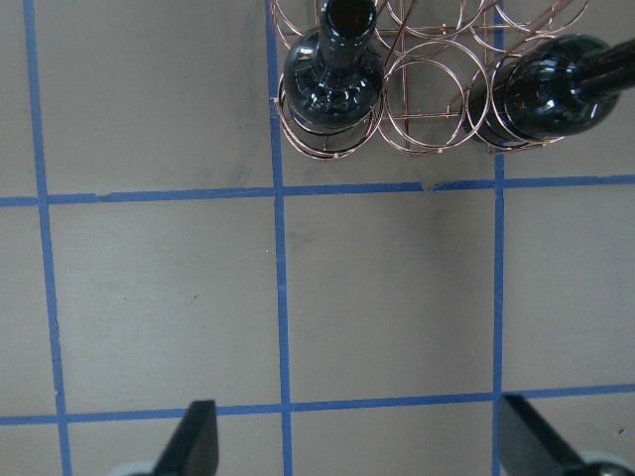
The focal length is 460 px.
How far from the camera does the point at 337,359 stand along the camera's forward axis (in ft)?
1.659

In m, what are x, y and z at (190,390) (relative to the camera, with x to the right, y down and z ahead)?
(-0.146, 0.171, 0.503)

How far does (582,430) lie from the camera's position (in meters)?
0.525

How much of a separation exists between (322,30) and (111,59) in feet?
1.055

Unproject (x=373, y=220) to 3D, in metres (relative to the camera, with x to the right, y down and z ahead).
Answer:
(0.054, -0.015, 0.492)

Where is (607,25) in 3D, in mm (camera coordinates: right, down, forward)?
(301, -223, 483)

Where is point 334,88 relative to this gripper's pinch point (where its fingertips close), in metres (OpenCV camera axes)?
(-0.003, -0.156, 0.142)

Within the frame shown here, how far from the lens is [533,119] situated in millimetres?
342

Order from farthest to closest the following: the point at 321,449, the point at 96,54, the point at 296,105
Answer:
the point at 321,449
the point at 96,54
the point at 296,105

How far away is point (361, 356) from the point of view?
1.661 ft

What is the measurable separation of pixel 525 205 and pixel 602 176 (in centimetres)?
9.1

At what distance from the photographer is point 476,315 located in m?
0.507

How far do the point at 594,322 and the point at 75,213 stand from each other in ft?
1.894

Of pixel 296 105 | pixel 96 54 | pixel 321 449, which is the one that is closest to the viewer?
pixel 296 105

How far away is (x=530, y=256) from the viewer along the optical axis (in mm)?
502

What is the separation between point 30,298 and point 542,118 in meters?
0.519

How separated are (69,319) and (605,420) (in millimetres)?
611

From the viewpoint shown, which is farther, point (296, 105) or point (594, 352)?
point (594, 352)

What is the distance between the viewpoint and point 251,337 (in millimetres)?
499

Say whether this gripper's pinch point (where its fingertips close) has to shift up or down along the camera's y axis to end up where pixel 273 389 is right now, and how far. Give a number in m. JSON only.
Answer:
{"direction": "down", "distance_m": 0.110}

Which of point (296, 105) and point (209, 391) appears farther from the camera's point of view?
point (209, 391)

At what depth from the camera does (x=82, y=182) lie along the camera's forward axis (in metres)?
0.476

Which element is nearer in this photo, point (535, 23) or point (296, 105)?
point (296, 105)

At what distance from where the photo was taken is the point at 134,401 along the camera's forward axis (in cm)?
50.2

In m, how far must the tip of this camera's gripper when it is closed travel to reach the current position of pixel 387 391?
0.375

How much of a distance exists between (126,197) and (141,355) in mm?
171

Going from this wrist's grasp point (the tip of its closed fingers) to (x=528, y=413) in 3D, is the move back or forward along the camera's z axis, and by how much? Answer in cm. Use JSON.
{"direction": "back", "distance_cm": 3.0}
